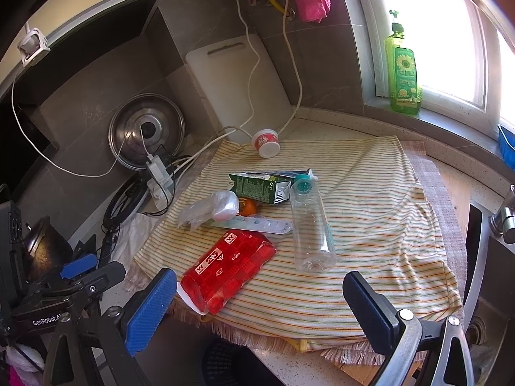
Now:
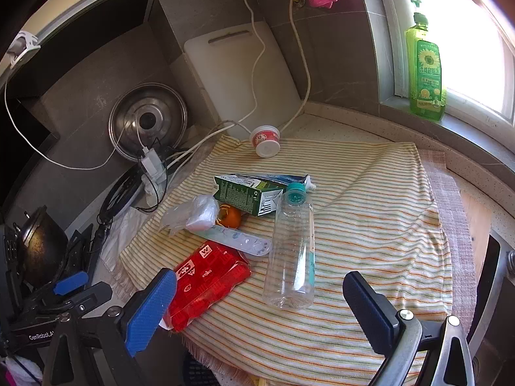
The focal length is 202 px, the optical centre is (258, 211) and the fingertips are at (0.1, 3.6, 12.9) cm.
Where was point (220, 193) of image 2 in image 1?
[236, 188]
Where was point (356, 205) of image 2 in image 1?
[354, 189]
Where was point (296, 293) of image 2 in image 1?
[323, 254]
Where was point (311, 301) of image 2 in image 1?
[335, 262]
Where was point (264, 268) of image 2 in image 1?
[286, 246]
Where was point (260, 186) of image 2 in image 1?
[272, 179]
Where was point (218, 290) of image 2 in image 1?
[249, 269]
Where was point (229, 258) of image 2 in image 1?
[255, 241]
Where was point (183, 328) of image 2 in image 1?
[219, 309]
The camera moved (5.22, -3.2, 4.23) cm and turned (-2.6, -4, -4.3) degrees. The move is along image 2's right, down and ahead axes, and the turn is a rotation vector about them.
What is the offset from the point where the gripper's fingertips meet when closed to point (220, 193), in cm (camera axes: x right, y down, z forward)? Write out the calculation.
In image 1: (236, 188)
Lens distortion: small
Without the rotation = (236, 188) rotated by (2.6, 4, 4.3) degrees = (252, 178)
Parallax in x = 252 - 220 = 32 px
Pixels from centre = 252 - 258 = -6 px
Depth = (focal length × move right - pixels from centre × move ahead) / parallax = (202 × 5.22 - (-6) × 4.23) / 32 = (1054.44 - (-25.38)) / 32 = 1079.82 / 32 = 33.7 cm
Right of the camera = (x - centre x) × depth / focal length = (220 - 258) × 33.7 / 202 = -6.3 cm
Down from the camera = (y - centre y) × depth / focal length = (193 - 211) × 33.7 / 202 = -3.0 cm
Offset = (right, down, depth) - fingertips = (-6.3, -3.0, 33.7) - (0.1, 3.6, 12.9) = (-6.4, -6.6, 20.8) cm
If I closed now, would that point be between the fingertips? no
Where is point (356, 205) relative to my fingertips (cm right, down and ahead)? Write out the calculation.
In image 1: (354, 189)
Lens distortion: too large to triangulate
Depth ≈ 28.4 cm
Right of the camera ≈ 15.0 cm
Down from the camera ≈ -0.9 cm
Offset = (right, down, depth) - fingertips = (15.0, -0.9, 28.4) - (0.1, 3.6, 12.9) = (14.9, -4.5, 15.5) cm
If I closed now, would that point be between the fingertips? no
